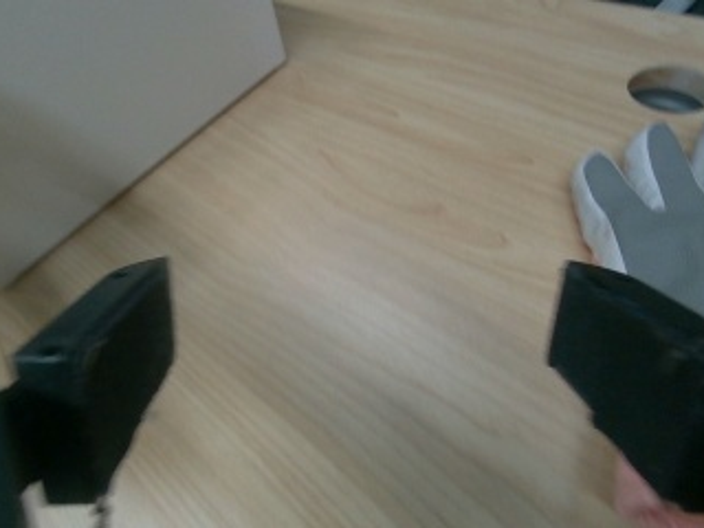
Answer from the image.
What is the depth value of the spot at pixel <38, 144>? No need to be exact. 27 cm.
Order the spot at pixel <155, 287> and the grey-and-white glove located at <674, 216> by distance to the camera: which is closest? The spot at pixel <155, 287>.
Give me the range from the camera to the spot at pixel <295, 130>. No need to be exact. 35 cm.
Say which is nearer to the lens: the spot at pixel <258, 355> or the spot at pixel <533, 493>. The spot at pixel <533, 493>.
